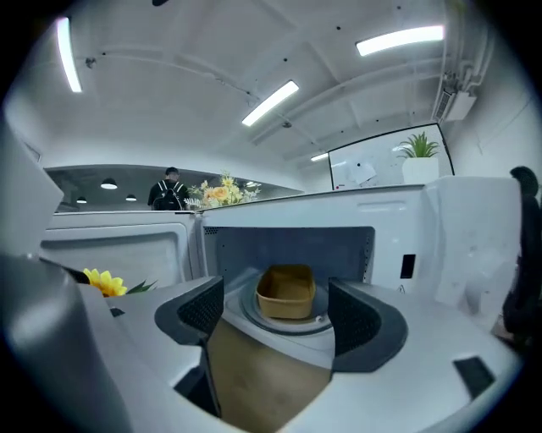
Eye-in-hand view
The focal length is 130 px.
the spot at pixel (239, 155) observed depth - 337.1cm
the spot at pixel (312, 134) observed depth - 349.7cm
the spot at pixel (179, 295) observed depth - 4.9cm
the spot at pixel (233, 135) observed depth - 311.6cm
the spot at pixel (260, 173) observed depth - 398.7cm
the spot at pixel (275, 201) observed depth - 14.8cm
